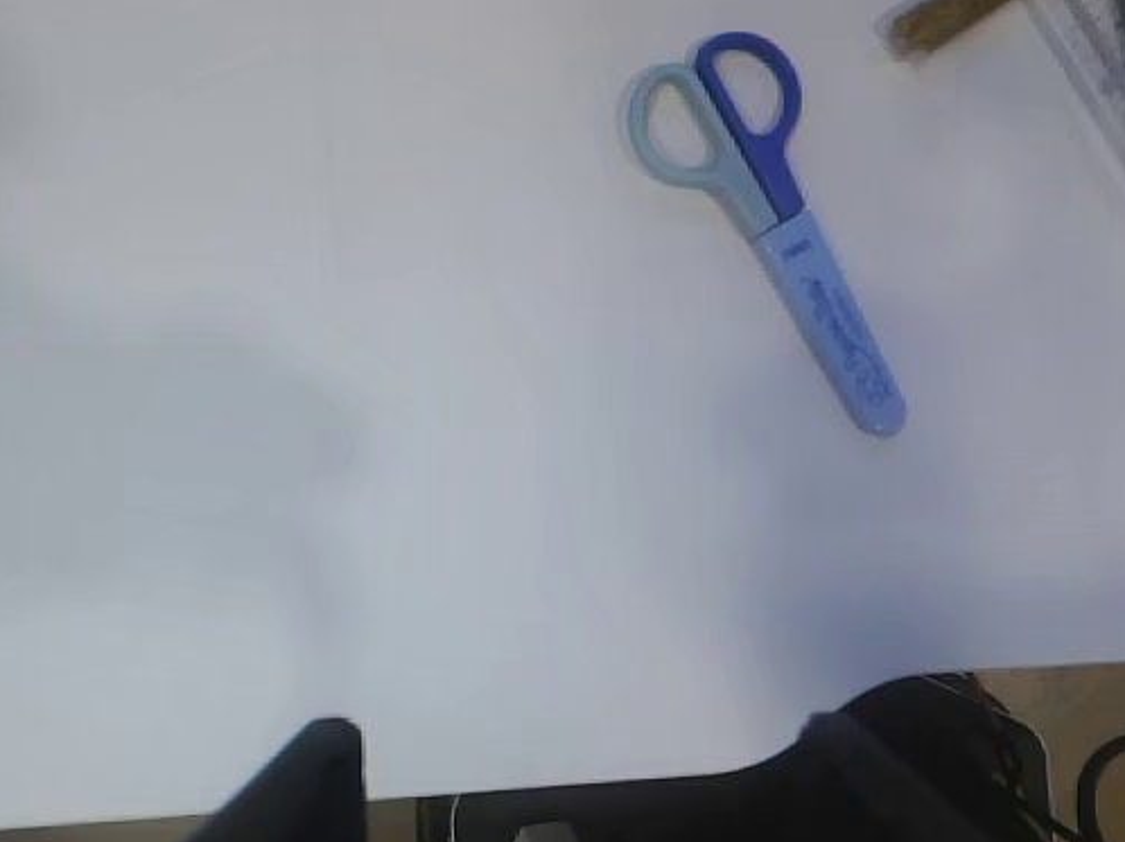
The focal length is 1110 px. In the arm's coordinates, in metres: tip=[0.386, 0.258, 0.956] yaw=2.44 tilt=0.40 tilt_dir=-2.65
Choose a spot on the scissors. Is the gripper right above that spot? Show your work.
Scissors: pixel (746, 174)
Spot straight below the gripper: (465, 616)
Error right in the picture: about 0.079 m
Error up in the picture: about 0.125 m
Picture right, in the arm's axes = (cos(yaw), sin(yaw)) = (cos(2.44), sin(2.44)) = (-0.764, 0.645)
Picture up, in the arm's axes = (-sin(yaw), cos(yaw)) = (-0.645, -0.764)
Move = error right * picture right + error up * picture up = 0.079 * (-0.764, 0.645) + 0.125 * (-0.645, -0.764) = (-0.141, -0.045) m
Goal = tip + move = (0.386, 0.258) + (-0.141, -0.045) = (0.245, 0.213) m
Distance to move = sqrt((-0.141)^2 + (-0.045)^2) = 0.148 m
Lined up (within 0.02 m)? 0.148 >= 0.02, so no
